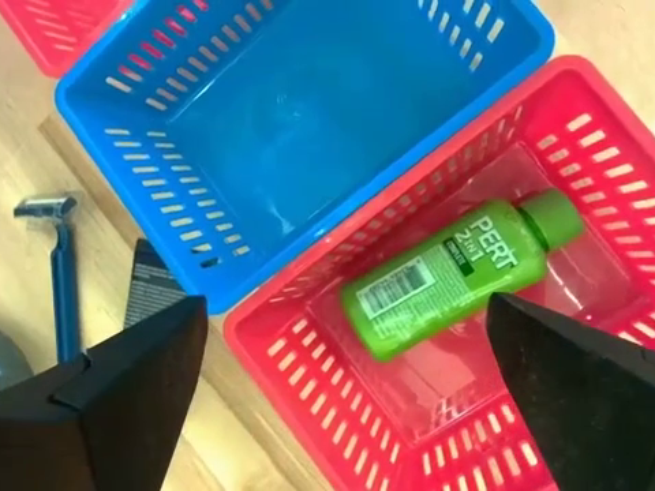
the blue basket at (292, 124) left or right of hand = left
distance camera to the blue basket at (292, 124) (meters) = 0.210
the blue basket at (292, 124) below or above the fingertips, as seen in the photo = above
